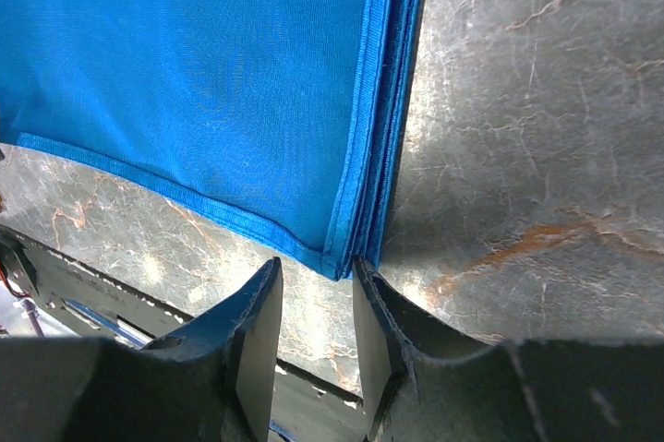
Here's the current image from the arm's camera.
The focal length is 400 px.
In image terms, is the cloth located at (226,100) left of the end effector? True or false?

True

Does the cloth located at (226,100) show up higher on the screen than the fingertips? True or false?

True.

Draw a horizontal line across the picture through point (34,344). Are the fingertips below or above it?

Above.

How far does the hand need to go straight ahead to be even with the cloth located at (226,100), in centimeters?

About 5.6 cm.

